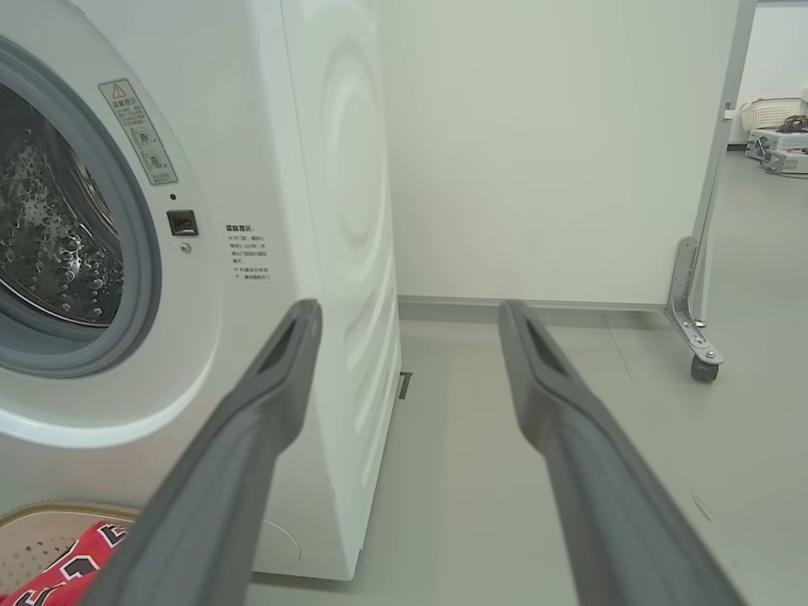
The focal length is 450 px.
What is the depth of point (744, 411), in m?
0.78
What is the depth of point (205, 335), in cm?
40.9
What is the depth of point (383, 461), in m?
0.74
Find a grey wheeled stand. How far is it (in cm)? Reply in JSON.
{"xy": [708, 359], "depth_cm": 83.2}
